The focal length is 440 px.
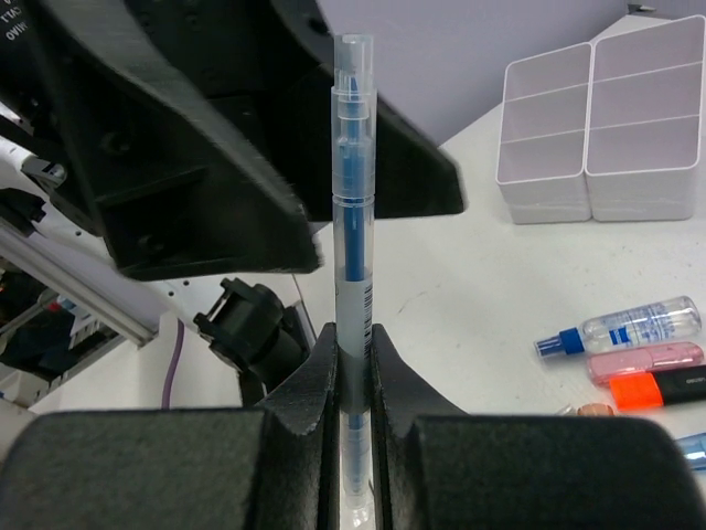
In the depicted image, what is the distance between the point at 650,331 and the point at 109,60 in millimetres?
412

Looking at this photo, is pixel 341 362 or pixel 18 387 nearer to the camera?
pixel 341 362

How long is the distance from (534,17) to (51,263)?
86.9 centimetres

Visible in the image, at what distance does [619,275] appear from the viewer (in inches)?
17.05

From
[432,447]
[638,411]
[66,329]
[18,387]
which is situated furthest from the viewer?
[18,387]

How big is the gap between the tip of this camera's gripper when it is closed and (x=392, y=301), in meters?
0.413

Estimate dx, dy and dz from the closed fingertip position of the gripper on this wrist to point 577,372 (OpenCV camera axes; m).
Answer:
(0.198, 0.074, 0.243)

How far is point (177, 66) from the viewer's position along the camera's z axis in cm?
13.9

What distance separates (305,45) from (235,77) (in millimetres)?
30

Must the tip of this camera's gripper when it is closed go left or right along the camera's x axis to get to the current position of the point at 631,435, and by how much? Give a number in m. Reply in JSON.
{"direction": "right", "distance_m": 0.022}

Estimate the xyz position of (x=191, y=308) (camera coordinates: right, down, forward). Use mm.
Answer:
(-179, 39, 454)

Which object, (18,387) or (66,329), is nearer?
(66,329)

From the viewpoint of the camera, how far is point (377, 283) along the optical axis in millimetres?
596

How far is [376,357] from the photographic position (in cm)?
10.8

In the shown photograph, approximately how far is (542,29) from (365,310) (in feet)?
2.664

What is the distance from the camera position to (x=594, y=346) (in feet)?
1.246

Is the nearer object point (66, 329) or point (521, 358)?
point (521, 358)

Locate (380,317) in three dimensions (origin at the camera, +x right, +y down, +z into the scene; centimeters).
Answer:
(2.3, 5.8, 55.5)

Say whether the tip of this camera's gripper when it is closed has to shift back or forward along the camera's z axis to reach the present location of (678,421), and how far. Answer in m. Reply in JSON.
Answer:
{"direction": "forward", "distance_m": 0.183}

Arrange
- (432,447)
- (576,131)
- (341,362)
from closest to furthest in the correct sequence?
1. (432,447)
2. (341,362)
3. (576,131)

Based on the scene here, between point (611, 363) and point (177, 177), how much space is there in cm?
38.4

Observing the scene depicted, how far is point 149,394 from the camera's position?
675 mm

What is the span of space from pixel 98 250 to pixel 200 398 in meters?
0.286

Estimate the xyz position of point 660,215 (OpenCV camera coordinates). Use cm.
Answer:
(30.7, -5.7, 44.2)

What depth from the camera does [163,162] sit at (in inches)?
4.19

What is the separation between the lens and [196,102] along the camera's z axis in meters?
0.099

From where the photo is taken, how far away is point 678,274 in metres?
0.404
